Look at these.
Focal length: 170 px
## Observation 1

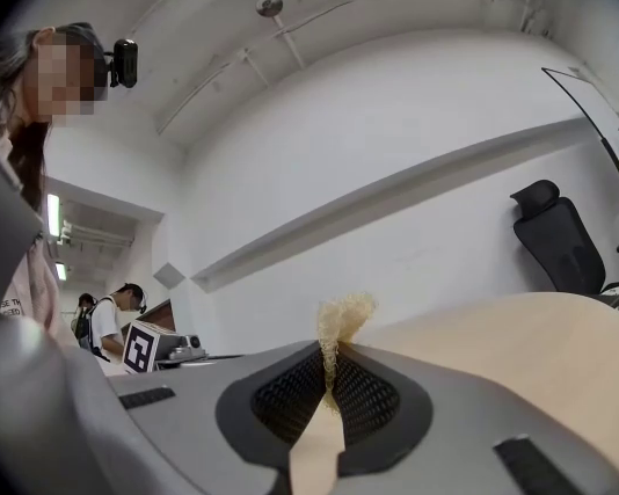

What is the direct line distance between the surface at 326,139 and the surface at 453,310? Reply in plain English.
distance from the surface at 326,139 to the surface at 453,310 is roughly 45.8 inches

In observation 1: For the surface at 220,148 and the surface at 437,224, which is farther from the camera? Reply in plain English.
Of the surface at 220,148 and the surface at 437,224, the more distant from the viewpoint is the surface at 220,148.

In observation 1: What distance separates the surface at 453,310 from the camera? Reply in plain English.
Seen from the camera, the surface at 453,310 lies at a depth of 22.6 inches.

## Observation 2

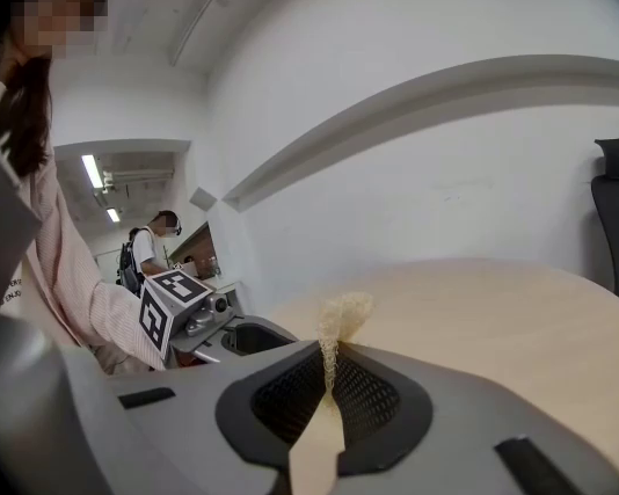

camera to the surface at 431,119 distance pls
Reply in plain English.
The range from the camera to the surface at 431,119 is 20.6 inches.

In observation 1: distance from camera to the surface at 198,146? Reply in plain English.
The distance from the camera to the surface at 198,146 is 66.9 inches.

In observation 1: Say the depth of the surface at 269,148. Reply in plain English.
The scene depth at the surface at 269,148 is 46.9 inches.

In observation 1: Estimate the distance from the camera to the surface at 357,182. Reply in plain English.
Measured from the camera, the surface at 357,182 is 34.3 inches away.

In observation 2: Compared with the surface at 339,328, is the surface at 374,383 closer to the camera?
yes

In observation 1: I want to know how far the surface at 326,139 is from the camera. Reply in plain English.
From where the picture was taken, the surface at 326,139 is about 39.4 inches away.

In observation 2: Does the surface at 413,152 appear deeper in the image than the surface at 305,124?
no

